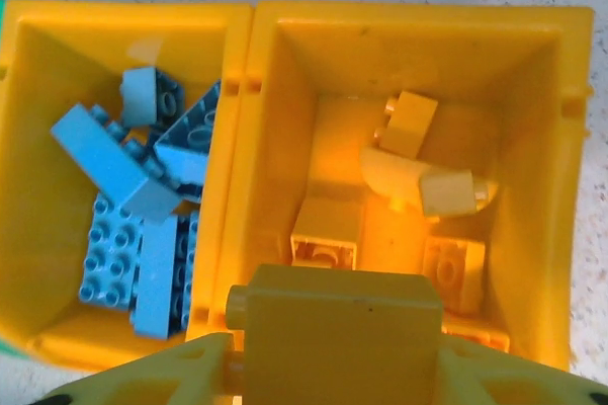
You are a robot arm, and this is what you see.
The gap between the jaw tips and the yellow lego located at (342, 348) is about 1.7 centimeters.
